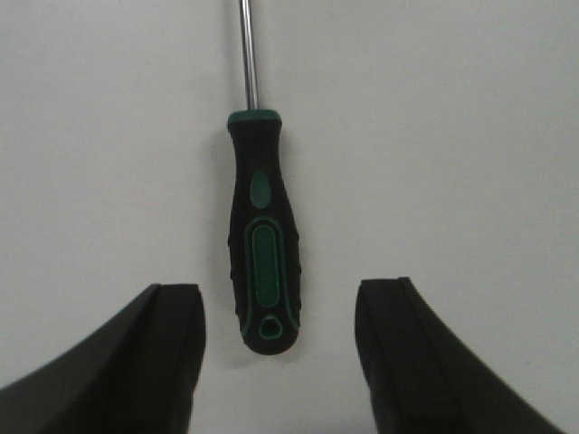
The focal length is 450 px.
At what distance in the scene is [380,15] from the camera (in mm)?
231

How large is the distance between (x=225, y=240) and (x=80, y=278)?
7.3 centimetres

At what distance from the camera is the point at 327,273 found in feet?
0.756

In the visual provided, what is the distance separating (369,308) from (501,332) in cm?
17.9

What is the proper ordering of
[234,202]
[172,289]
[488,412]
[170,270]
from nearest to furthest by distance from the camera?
[488,412] → [172,289] → [234,202] → [170,270]

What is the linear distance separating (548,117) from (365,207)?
0.109 m

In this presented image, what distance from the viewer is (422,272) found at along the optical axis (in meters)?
0.235

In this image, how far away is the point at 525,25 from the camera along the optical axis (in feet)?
0.778

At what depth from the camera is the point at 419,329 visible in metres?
0.088

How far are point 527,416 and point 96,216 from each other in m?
0.203

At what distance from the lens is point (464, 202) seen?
235mm

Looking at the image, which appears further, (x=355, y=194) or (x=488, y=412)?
(x=355, y=194)

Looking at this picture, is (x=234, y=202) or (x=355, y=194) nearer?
(x=234, y=202)

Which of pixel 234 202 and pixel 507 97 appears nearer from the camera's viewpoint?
pixel 234 202

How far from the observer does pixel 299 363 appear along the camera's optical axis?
231 mm

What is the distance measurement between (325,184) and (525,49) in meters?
0.128

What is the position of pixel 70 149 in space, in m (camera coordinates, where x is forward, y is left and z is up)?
(0.221, 0.103, 0.023)

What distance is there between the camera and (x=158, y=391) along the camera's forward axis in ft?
0.249

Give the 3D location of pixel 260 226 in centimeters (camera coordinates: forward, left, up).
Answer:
(19.8, 0.9, -1.3)

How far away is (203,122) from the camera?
0.225 meters

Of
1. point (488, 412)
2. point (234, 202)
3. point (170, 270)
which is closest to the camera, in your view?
point (488, 412)

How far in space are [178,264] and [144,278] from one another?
0.72 inches

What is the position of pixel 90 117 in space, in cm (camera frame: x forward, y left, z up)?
(22.1, 9.3, 3.9)
